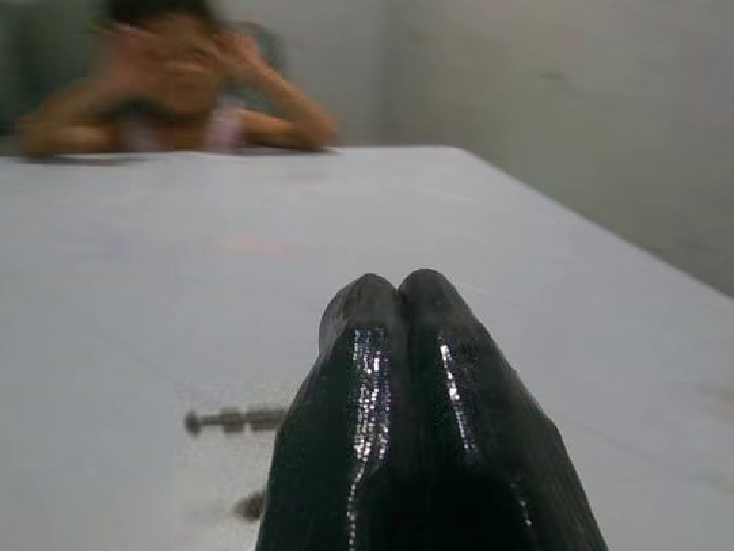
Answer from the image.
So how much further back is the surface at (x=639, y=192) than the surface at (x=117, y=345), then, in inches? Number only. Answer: 20.8
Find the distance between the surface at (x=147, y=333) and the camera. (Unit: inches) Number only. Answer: 13.9
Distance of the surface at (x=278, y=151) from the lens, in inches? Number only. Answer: 33.6
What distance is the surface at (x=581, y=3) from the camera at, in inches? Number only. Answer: 37.1
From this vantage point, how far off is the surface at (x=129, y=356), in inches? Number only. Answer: 13.0
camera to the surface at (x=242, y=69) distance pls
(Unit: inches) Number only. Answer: 32.5
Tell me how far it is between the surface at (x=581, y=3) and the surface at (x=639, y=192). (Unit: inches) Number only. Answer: 13.7
